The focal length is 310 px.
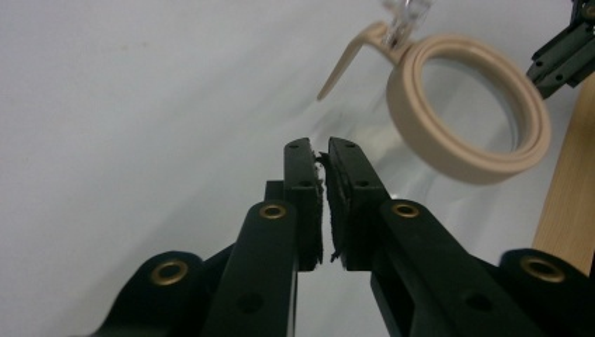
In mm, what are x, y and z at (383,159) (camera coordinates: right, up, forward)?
(66, 7, 233)

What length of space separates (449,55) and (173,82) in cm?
17.7

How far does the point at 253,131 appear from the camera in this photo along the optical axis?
215 mm

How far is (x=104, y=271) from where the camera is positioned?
158mm

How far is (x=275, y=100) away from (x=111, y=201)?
0.128 meters

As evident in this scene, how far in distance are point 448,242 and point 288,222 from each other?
35 millimetres

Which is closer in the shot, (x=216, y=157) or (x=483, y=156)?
(x=483, y=156)

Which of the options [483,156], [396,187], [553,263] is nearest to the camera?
[553,263]

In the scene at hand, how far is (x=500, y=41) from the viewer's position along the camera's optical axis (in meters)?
0.340

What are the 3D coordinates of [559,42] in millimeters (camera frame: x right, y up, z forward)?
(145, 70, 168)

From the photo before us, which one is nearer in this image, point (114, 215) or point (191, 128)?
point (114, 215)

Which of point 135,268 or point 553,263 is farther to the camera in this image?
point 135,268

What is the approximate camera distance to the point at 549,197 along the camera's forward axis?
0.848 feet

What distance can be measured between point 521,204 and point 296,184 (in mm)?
245

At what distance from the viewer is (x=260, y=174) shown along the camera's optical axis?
20.3 cm

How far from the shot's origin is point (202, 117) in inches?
8.24

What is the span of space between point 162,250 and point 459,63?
193mm

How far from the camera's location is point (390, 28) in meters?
0.150

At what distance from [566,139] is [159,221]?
1.206ft

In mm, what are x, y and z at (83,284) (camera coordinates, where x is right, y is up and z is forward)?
(-109, -59, 154)

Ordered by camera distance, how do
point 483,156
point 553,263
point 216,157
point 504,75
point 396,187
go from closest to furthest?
point 553,263, point 483,156, point 504,75, point 216,157, point 396,187

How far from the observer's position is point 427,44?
152 mm

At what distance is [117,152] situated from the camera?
18.5 centimetres
